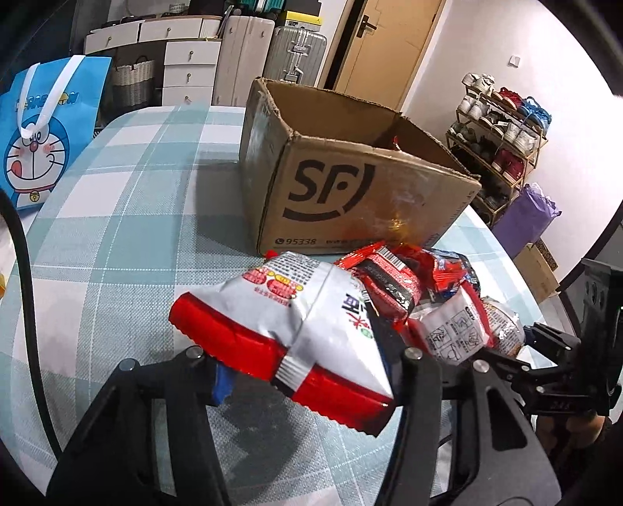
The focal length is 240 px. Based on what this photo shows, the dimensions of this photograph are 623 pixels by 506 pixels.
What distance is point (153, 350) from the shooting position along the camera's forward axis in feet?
0.428

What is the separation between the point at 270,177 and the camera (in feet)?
0.515

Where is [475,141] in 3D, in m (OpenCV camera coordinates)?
(1.854, -1.173, 1.929)

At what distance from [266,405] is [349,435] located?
6.2 cm

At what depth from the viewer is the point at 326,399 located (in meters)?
0.065

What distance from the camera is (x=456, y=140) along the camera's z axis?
203.7 centimetres

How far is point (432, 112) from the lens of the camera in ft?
8.513

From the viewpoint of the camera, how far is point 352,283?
10.4 cm

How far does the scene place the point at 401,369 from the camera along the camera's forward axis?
70 mm

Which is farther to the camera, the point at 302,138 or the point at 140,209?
the point at 140,209

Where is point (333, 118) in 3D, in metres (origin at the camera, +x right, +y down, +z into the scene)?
(0.040, -0.182, 0.298)

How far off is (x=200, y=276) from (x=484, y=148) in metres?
2.745

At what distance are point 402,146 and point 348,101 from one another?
11.3 cm

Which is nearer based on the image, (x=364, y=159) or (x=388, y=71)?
(x=364, y=159)

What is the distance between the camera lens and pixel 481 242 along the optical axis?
1.300 ft

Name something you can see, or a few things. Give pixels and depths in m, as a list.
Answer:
- white-red snack bag [288, 323]: 0.077 m

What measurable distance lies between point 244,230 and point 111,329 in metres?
0.152

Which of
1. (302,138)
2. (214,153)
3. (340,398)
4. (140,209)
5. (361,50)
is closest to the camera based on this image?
(340,398)
